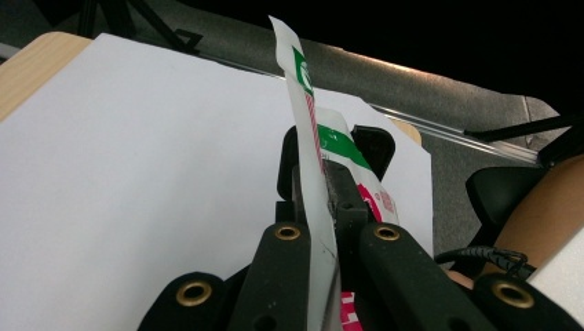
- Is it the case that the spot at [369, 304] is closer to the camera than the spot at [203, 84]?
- yes
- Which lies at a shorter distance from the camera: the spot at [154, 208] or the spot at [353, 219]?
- the spot at [353, 219]
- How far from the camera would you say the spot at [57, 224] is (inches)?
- approximately 11.2 inches
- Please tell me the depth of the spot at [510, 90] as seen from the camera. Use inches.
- approximately 53.4 inches
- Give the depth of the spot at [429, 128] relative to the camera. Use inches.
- approximately 56.0 inches
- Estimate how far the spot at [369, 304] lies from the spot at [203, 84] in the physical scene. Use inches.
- approximately 15.7 inches
